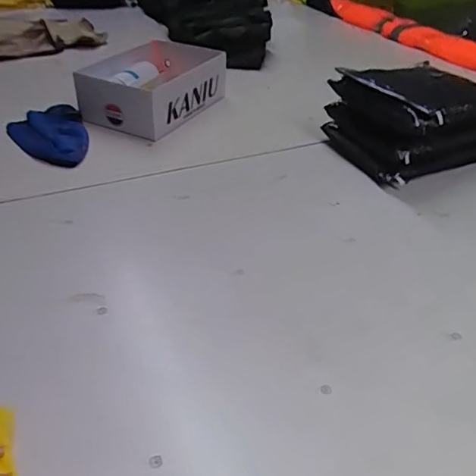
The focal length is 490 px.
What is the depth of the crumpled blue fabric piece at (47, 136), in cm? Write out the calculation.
Edge pixels: (7, 134), (88, 134)
Actual size ≈ 17.7 cm
Apparent size = 88 − 7 = 81 px
Distance = focal length × actual size ÷ apparent size = 490 × 17.7 ÷ 81 = 107.1 cm
